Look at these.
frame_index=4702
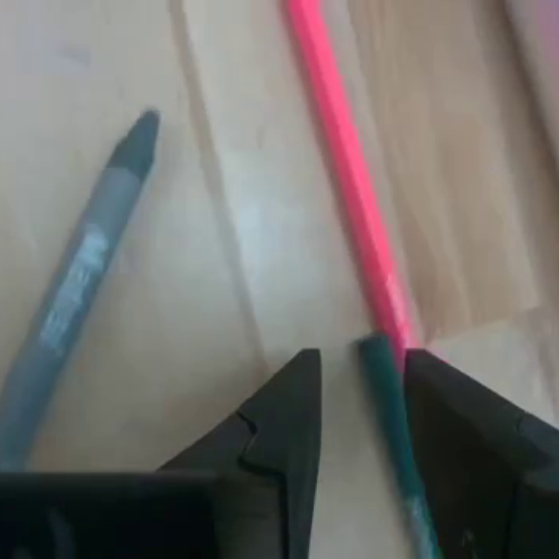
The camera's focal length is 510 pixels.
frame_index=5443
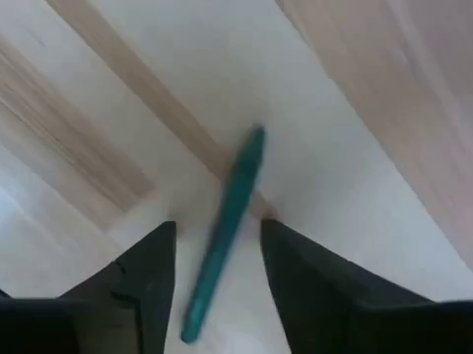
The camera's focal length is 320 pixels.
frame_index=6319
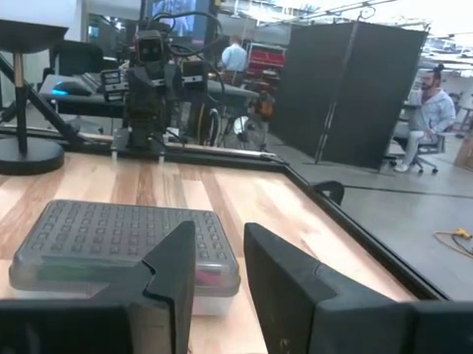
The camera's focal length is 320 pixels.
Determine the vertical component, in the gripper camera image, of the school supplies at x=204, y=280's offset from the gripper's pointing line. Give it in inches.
5.5 inches down
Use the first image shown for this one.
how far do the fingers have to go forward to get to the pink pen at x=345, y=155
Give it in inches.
1.2 inches
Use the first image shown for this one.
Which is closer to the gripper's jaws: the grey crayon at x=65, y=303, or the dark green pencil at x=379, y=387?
the dark green pencil
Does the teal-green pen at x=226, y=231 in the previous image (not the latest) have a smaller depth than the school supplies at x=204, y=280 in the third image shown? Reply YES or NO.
YES
